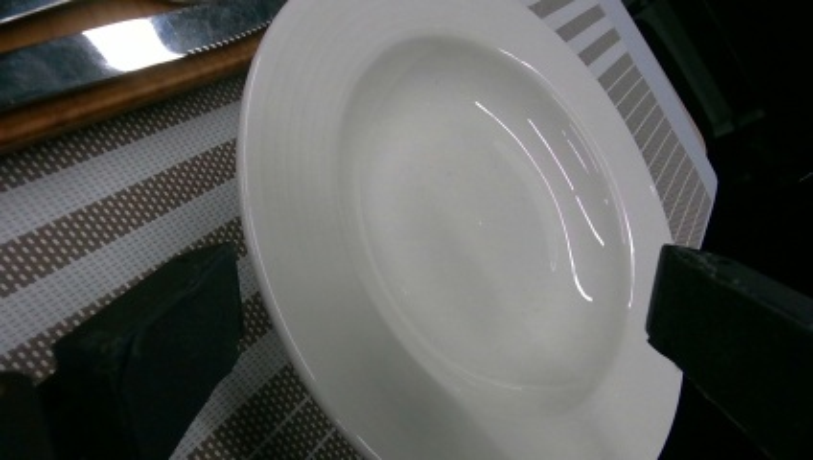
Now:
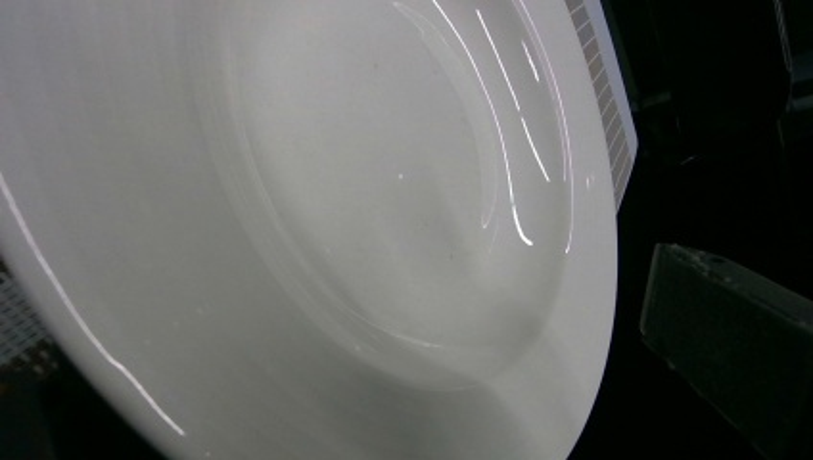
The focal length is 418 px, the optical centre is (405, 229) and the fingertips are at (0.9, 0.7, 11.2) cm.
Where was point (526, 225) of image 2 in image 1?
[585, 283]
